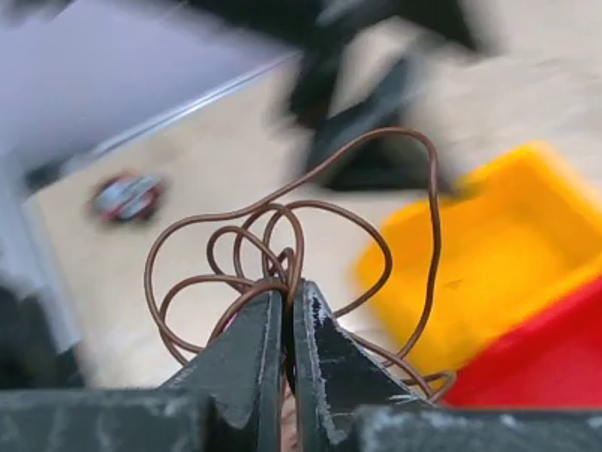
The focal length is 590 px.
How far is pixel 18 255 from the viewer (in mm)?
575

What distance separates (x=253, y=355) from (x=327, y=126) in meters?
0.162

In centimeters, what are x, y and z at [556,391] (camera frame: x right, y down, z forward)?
(19.2, 12.4, 44.3)

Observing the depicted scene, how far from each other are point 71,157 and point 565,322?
53.6cm

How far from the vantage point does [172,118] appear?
2.166ft

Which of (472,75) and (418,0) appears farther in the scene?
(472,75)

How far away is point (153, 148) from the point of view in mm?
635

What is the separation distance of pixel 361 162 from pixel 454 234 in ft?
0.931

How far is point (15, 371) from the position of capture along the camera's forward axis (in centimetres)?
38.5

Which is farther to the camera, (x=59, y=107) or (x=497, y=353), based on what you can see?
(x=59, y=107)

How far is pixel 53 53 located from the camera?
0.592 meters

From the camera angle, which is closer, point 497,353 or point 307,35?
point 307,35

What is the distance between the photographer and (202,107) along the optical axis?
66.2 centimetres

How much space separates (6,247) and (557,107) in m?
0.573

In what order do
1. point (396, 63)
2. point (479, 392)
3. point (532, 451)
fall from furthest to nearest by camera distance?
point (479, 392) > point (396, 63) > point (532, 451)

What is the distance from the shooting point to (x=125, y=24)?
2.002 feet

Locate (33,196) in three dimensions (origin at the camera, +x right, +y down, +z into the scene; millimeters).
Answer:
(-284, -31, 619)

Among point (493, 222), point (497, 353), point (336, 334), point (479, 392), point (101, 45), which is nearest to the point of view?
point (336, 334)

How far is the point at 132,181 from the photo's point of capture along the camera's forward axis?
1.929 ft

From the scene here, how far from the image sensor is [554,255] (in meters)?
0.505

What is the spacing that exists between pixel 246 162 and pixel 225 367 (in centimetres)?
53.0

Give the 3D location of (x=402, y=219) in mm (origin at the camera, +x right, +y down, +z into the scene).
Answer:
(78, -5, 455)

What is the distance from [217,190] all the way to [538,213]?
30.1cm
